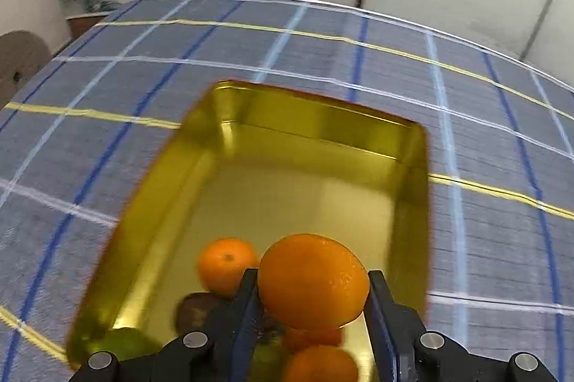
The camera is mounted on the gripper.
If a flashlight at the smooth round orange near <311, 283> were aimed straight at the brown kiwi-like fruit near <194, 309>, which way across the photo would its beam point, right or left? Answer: left
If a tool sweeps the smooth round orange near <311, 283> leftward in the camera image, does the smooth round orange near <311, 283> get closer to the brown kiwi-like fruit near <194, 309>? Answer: yes
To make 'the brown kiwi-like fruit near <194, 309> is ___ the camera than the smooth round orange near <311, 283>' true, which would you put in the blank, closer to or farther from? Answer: farther from
